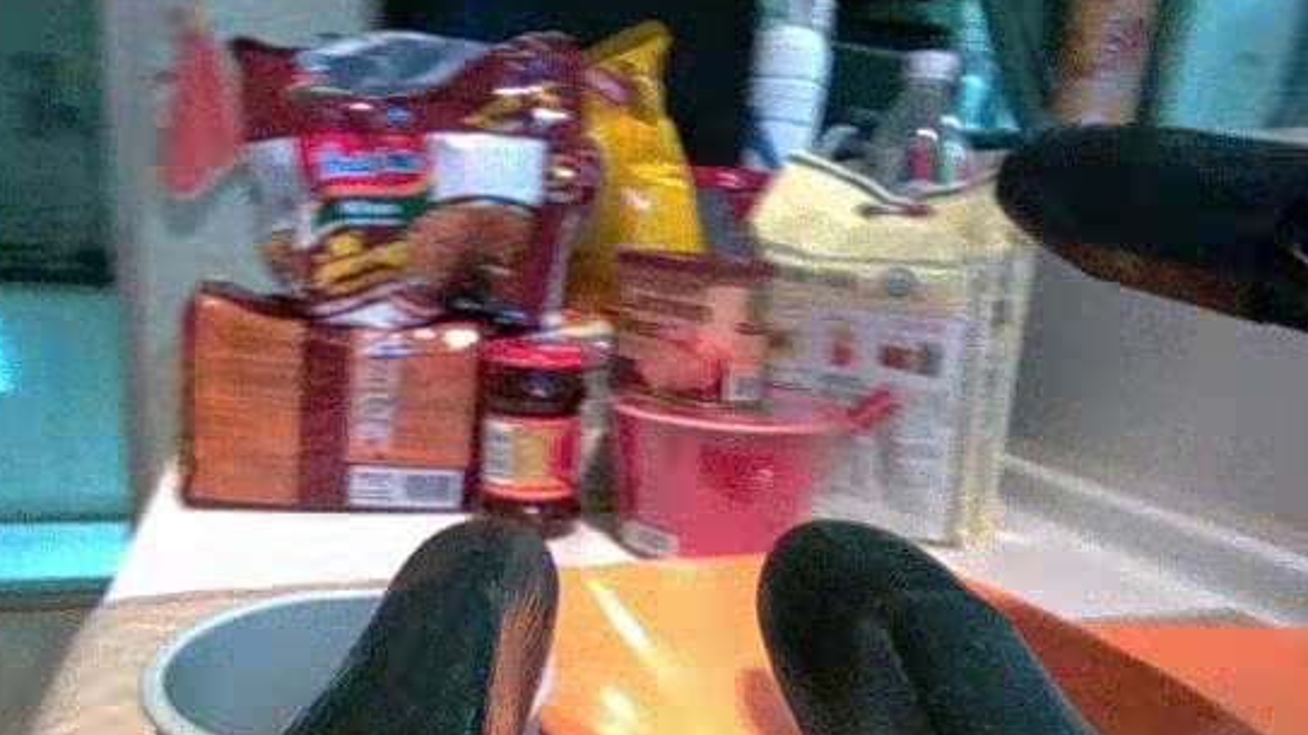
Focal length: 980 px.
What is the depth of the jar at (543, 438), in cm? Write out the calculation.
Real span: about 5.4 cm
Edges: (480, 434), (579, 441)
Span in the image = sqrt((579 - 480)^2 + (441 - 434)^2) = 99 px
Depth = focal length * real span / span in the image = 980 * 5.4 / 99 = 53.5 cm
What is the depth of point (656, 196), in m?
0.57
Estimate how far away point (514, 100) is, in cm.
53.3
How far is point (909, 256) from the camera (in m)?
0.54
